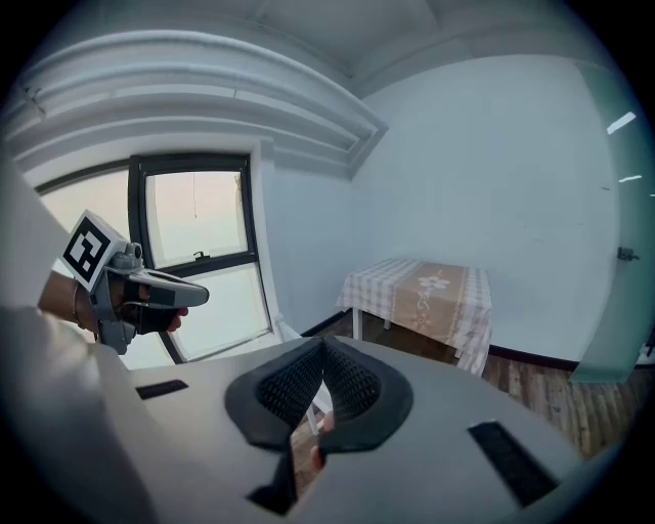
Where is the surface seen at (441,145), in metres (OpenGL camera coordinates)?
(0.897, 0.900, -0.877)

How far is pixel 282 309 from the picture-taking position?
46.08 inches

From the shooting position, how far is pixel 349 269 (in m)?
1.712

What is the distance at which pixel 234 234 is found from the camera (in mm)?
1171

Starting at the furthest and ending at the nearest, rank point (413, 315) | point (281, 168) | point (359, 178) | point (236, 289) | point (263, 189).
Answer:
point (359, 178)
point (236, 289)
point (281, 168)
point (263, 189)
point (413, 315)

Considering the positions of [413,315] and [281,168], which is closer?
[413,315]

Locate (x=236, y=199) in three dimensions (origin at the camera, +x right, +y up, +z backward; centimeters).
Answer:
(-74.5, 50.9, -112.2)

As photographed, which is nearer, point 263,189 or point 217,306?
point 263,189

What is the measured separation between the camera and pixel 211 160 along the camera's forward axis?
0.885 metres

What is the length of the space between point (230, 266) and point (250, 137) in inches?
39.34

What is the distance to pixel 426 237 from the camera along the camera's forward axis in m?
1.154

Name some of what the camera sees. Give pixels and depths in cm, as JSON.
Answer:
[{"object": "table", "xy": [420, 298], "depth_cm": 65.9}]

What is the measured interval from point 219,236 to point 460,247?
188.5 cm

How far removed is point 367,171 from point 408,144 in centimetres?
47.1

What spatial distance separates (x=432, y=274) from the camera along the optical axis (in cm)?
84.6

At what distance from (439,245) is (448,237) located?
0.093m

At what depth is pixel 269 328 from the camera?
4.850ft

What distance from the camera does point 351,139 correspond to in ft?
4.505
